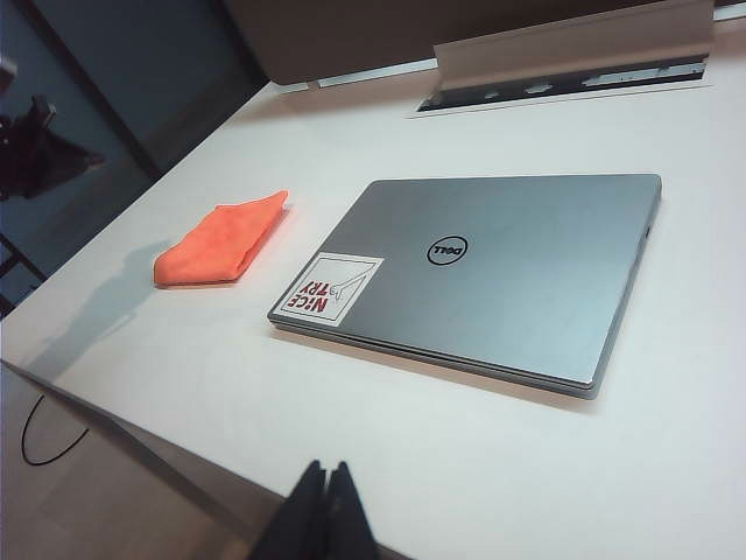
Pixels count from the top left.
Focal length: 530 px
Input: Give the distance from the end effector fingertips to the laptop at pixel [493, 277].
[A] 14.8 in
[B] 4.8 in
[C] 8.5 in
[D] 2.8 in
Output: [A] 14.8 in
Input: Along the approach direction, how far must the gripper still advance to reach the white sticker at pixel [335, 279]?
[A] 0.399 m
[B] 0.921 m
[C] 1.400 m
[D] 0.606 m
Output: [A] 0.399 m
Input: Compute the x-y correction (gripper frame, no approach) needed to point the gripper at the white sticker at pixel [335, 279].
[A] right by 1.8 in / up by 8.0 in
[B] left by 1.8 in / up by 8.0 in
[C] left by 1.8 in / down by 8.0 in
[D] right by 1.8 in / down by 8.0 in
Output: [C] left by 1.8 in / down by 8.0 in
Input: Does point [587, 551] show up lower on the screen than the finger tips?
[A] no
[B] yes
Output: [B] yes
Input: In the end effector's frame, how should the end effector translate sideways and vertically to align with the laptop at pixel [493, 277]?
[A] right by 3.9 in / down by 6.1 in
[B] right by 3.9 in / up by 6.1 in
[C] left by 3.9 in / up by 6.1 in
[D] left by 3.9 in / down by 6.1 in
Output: [A] right by 3.9 in / down by 6.1 in
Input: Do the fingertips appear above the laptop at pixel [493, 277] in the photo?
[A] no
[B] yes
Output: [A] no
